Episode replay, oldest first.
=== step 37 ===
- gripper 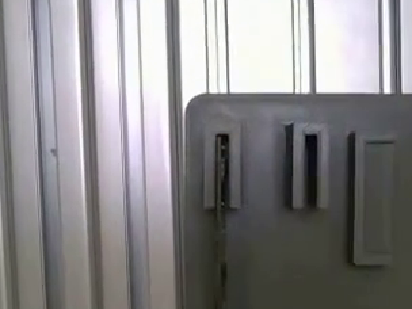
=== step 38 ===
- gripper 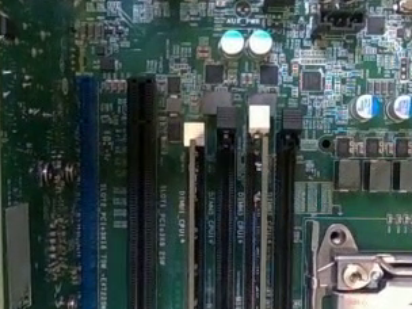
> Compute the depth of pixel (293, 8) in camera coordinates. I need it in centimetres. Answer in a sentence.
The distance between the camera and pixel (293, 8) comes out to 18.7 cm.
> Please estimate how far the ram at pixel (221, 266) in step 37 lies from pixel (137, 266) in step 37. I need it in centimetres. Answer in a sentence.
The straight-line distance between the ram at pixel (221, 266) in step 37 and pixel (137, 266) in step 37 is 4.2 cm.
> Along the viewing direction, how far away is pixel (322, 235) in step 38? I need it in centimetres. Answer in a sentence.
From where the picture was taken, pixel (322, 235) in step 38 is about 18.3 cm away.
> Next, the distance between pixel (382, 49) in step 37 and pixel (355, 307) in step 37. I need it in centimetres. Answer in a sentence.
Pixel (355, 307) in step 37 lies at a distance from pixel (382, 49) in step 37 of about 11.9 cm.
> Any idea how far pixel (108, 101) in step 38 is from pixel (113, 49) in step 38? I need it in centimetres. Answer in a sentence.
A string stretched from pixel (108, 101) in step 38 to pixel (113, 49) in step 38 would measure 1.8 cm.
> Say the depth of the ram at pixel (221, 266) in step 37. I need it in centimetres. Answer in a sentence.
Along the camera's viewing axis, the ram at pixel (221, 266) in step 37 is 23.6 cm out.
